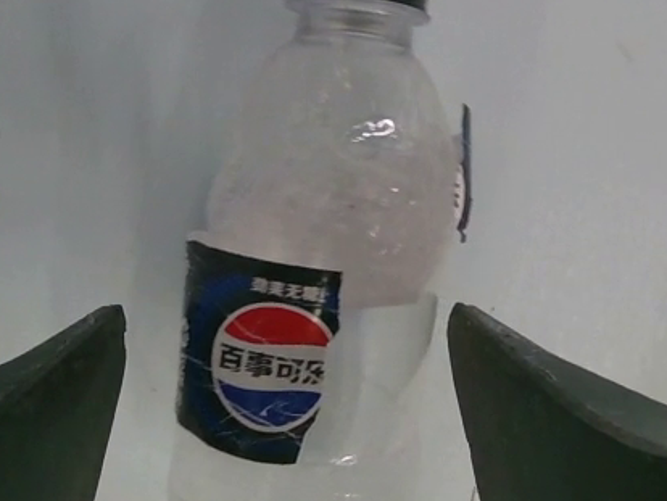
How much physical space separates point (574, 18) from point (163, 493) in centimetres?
18.3

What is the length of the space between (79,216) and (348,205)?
0.087 m

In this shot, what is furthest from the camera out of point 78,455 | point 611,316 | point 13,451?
point 611,316

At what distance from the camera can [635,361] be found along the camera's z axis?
0.195 m

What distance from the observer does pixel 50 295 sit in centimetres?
17.6

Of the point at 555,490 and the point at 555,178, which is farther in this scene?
the point at 555,178

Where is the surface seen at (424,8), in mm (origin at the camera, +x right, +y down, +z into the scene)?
(19, -51, 133)

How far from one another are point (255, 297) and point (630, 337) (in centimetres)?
12.7

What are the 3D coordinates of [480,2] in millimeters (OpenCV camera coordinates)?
(38, -64, 164)

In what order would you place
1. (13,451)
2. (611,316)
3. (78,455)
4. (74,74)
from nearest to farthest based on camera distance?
1. (13,451)
2. (78,455)
3. (74,74)
4. (611,316)

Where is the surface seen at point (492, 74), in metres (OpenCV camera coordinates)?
(0.042, -0.047, 0.169)

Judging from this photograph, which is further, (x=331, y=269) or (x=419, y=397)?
(x=419, y=397)

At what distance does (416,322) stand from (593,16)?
9.5 cm

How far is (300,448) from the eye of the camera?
0.129 m

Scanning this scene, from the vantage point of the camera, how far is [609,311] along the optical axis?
19.0 cm

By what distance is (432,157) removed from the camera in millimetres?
134

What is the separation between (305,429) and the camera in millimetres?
127

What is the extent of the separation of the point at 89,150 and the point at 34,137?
0.049ft

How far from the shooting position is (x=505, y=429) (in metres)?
0.111

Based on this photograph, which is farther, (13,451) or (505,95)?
(505,95)

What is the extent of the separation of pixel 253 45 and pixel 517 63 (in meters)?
0.070

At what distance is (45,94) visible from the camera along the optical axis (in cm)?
16.2

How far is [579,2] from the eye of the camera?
6.53 inches
